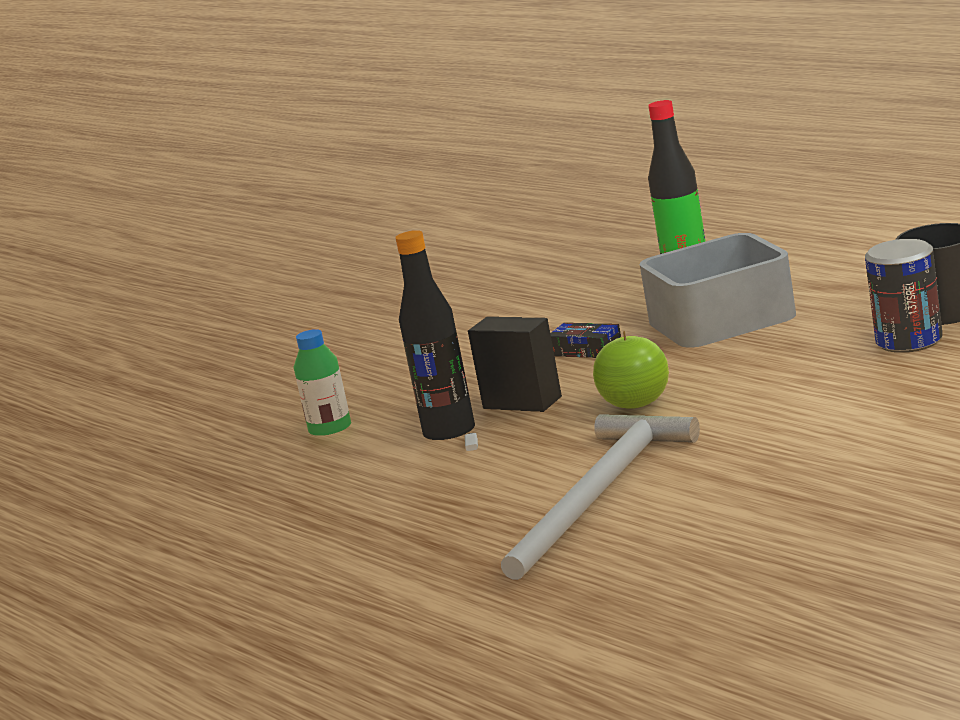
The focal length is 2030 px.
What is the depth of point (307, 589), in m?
1.966
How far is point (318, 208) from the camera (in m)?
3.276
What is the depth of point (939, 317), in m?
2.249
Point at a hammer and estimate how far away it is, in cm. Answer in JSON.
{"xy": [597, 480], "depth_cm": 202.8}
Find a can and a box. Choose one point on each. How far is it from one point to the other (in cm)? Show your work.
Can: at (904, 295), depth ≈ 221.8 cm
Box: at (515, 363), depth ≈ 227.3 cm
Difference across the image ≈ 43.0 cm
Depth difference = 227.3 - 221.8 = 5.5 cm
Total distance = sqrt(difference across the image^2 + depth difference^2) = sqrt(43.0^2 + 5.5^2) = 43.4 cm
